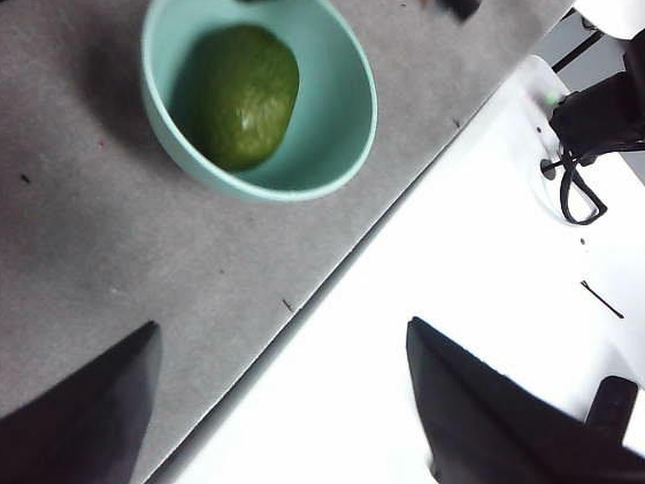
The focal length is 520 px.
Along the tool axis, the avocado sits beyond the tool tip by 16 centimetres.
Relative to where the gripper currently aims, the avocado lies 2 centimetres left and 3 centimetres up.
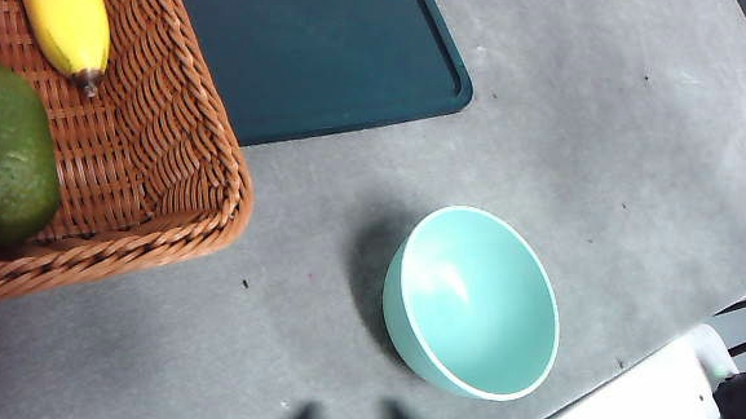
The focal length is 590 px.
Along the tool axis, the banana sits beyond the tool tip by 21 centimetres.
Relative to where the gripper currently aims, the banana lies 14 centimetres left and 9 centimetres up.
